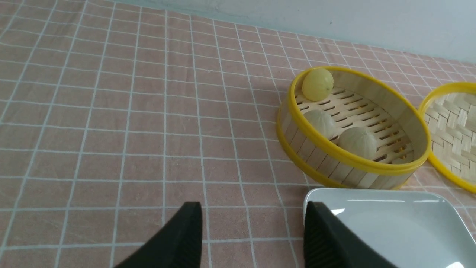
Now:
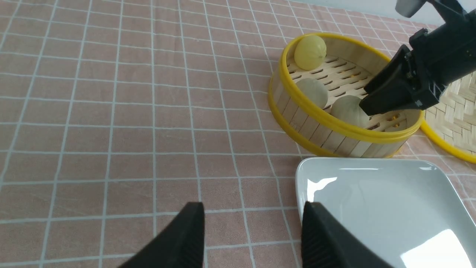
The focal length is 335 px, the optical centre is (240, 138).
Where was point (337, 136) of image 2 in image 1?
[345, 167]
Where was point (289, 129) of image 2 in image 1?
[297, 159]
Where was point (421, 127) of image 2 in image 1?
[428, 159]
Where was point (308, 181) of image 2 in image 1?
hidden
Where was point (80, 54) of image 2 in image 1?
[96, 84]
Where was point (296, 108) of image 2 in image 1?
[303, 139]
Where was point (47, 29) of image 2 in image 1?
[66, 59]
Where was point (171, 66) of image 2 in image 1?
[183, 96]
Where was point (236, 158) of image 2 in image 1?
[244, 187]
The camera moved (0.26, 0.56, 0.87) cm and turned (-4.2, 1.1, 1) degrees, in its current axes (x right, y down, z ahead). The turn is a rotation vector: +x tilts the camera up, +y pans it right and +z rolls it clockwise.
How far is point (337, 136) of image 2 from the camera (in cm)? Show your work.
In image 1: (345, 167)
Lens distortion: small
With the camera's turn undone = (345, 167) rotated by (4.2, -1.1, -1) degrees = (338, 141)
Disparity in y = 141 - 136 = 5 px, too small to triangulate
Depth ≈ 44.0 cm
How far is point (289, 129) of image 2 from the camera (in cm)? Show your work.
In image 1: (297, 159)
Lens distortion: small
With the camera's turn undone = (297, 159) rotated by (4.2, -1.1, -1) degrees = (290, 133)
Disparity in y = 133 - 129 = 4 px, too small to triangulate
Depth ≈ 46.2 cm
